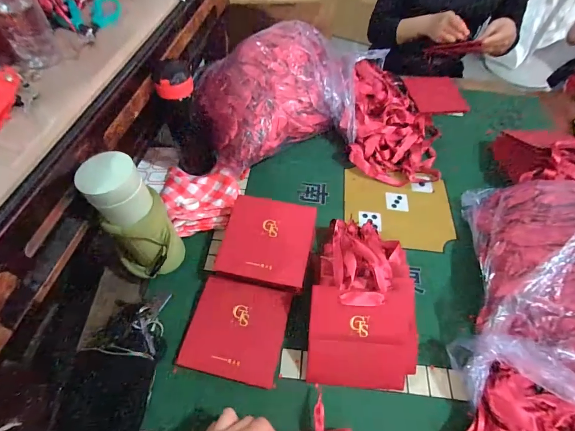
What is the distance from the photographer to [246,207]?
0.547 m

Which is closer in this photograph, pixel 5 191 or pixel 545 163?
pixel 5 191

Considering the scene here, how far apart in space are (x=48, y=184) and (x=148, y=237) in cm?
13.5

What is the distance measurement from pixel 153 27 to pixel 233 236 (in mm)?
359

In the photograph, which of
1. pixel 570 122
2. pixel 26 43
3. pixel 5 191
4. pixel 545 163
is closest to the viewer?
pixel 5 191

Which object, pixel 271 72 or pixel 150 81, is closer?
pixel 150 81

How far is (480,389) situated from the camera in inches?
16.99

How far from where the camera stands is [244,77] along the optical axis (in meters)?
0.635

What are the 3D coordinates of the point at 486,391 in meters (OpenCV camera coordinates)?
(0.263, 0.232, 0.431)

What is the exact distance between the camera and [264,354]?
1.545ft

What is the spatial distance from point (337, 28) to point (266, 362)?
99.4 centimetres

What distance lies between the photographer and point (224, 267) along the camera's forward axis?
515 millimetres

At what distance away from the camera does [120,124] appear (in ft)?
1.520

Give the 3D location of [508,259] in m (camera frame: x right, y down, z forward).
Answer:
(0.346, 0.068, 0.510)

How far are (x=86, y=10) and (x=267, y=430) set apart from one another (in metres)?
0.651

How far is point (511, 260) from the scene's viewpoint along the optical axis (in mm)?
507

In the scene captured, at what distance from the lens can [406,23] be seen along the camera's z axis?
2.918ft

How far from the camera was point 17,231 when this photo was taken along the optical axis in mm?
330

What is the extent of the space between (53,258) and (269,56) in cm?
51.2

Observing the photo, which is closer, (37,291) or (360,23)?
(37,291)

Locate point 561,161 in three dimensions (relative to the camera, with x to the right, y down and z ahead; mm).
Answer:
(518, -103, 617)

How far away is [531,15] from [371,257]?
1920 mm

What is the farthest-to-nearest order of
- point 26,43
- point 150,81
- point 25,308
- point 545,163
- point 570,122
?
point 570,122 → point 545,163 → point 150,81 → point 26,43 → point 25,308
